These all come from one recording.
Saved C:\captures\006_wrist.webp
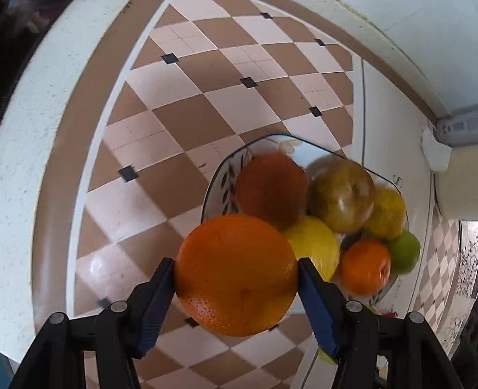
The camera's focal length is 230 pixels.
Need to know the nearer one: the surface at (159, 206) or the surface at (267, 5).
the surface at (159, 206)
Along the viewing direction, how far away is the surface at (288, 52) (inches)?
9.2 in
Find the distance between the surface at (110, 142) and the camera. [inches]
6.8 in
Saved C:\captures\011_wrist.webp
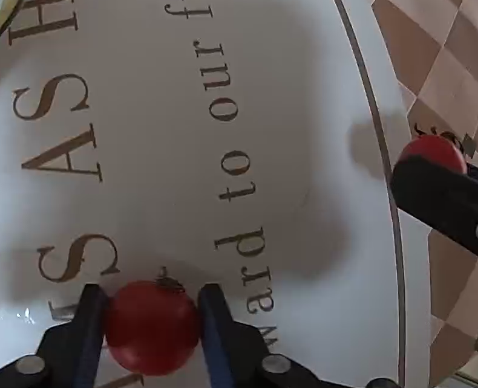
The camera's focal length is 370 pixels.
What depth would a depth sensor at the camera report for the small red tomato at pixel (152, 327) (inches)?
4.2 in
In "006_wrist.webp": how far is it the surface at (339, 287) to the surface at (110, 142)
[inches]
10.9 in
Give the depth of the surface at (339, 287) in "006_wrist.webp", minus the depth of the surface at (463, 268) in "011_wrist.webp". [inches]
1.7 in
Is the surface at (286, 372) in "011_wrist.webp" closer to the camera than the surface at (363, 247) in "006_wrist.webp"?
yes
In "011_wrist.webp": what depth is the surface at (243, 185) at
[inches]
5.5 in
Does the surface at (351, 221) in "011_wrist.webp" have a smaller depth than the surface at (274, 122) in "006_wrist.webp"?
yes
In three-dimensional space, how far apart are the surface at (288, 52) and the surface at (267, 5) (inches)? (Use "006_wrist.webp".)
3.5 in
